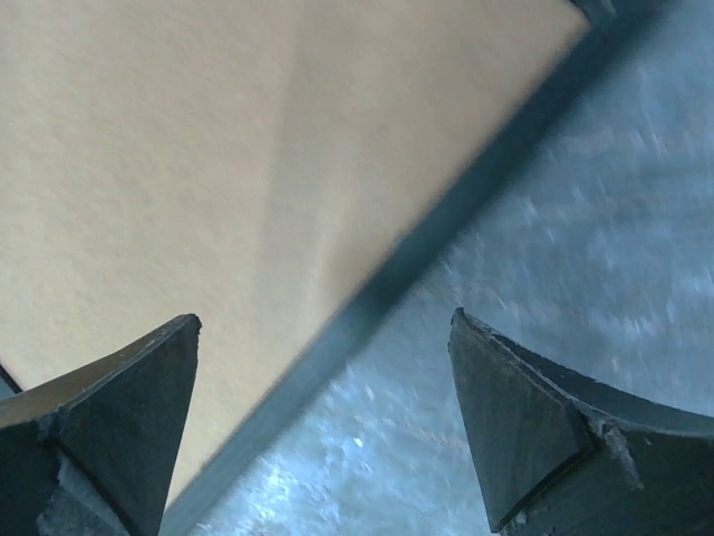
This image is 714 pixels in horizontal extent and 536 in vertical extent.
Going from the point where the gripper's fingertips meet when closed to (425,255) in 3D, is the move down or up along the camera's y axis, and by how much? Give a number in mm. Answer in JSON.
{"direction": "up", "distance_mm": 22}

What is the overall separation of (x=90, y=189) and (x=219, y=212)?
0.239ft

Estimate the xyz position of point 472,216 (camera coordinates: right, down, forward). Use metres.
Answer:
(0.042, -0.019, 0.181)

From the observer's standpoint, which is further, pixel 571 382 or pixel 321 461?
pixel 321 461

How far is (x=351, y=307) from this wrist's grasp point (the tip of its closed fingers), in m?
0.053

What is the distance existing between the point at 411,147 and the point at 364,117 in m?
0.022

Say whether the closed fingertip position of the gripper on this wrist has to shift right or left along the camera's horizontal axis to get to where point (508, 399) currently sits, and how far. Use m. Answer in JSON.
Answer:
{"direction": "right", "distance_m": 0.042}

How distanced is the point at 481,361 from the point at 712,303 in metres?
0.096

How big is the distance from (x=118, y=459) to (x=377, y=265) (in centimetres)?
12.5

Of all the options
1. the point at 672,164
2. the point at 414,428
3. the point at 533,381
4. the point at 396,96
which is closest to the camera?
the point at 533,381

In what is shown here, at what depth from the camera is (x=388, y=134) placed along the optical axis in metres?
0.186

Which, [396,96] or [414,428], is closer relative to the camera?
[396,96]

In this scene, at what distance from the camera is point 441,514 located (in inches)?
8.10

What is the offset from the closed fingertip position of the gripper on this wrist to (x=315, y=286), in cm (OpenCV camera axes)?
(-0.7, -1.0, 5.3)

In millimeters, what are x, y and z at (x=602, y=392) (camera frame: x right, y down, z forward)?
(44, 22, 88)

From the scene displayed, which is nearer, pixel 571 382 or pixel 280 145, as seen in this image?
pixel 571 382

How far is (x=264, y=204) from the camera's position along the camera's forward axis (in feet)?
0.654

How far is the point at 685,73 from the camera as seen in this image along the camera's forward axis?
154 mm

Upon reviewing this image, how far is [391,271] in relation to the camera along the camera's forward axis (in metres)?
0.194

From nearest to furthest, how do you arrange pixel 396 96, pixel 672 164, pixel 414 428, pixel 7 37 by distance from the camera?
1. pixel 672 164
2. pixel 396 96
3. pixel 414 428
4. pixel 7 37

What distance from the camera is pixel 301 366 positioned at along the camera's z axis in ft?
0.697

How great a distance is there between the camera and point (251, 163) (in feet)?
0.646

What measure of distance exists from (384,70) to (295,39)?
0.036 m

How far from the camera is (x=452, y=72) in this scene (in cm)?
17.5

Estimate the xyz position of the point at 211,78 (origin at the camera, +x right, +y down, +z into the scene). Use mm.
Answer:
(-60, -78, 195)

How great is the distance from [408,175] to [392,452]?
0.383ft

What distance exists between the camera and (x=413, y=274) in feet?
0.627
